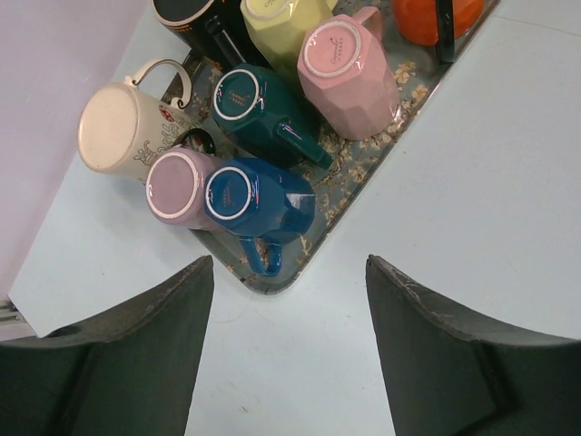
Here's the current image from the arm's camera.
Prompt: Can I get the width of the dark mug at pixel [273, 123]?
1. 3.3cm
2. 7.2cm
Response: 2

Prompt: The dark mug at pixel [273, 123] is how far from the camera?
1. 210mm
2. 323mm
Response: 2

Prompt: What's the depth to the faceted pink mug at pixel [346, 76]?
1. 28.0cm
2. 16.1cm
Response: 1

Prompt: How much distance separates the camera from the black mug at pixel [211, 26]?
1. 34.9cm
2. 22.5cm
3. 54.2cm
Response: 1

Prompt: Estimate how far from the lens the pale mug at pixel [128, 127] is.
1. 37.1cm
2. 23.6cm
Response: 1

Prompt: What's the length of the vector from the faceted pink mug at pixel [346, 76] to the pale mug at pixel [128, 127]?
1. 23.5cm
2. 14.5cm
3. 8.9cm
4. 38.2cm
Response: 1

